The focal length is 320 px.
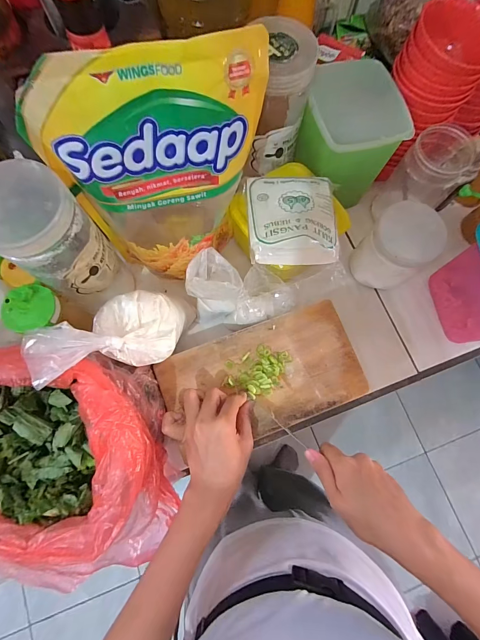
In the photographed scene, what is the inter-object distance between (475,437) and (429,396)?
0.814ft

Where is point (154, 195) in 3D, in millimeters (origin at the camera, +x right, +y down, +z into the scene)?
(-89, -129, 333)

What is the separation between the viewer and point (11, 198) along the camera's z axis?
0.934ft

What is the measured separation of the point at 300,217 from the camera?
363 mm

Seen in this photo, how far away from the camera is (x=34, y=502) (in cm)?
33.9

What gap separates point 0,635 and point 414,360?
162.5 centimetres

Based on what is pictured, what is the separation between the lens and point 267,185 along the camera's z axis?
0.40 m

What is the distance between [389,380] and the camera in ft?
1.54

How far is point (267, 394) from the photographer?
1.282ft

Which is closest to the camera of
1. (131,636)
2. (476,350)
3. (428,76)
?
(131,636)

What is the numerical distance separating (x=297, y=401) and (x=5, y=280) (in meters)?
0.39

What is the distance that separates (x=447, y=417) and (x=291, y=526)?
1208 mm

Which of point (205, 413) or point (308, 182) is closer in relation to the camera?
point (205, 413)

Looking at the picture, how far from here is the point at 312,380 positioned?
399mm

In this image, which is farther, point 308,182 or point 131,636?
point 308,182

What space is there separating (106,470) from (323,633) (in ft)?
0.73

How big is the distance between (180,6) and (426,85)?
29.4 centimetres

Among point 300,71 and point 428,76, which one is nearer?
point 300,71

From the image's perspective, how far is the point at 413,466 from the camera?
1.27 meters

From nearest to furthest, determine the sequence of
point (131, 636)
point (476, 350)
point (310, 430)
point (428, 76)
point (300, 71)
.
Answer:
point (131, 636) < point (300, 71) < point (428, 76) < point (476, 350) < point (310, 430)

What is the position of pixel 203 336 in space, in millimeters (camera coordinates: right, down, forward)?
(-55, 26, 474)

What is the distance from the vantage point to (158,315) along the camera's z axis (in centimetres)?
36.4

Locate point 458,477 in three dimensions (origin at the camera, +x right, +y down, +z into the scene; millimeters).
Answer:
(898, 650, 1283)
